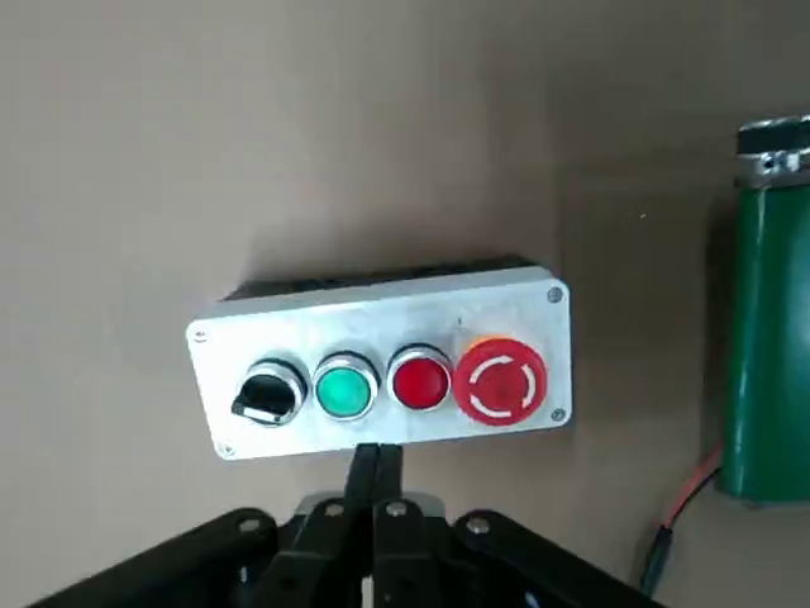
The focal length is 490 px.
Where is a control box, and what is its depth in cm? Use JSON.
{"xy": [448, 351], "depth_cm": 22.0}
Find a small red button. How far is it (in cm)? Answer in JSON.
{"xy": [420, 379], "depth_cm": 21.3}
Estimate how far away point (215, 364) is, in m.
0.222
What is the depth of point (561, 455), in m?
0.307
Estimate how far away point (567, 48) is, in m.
0.245
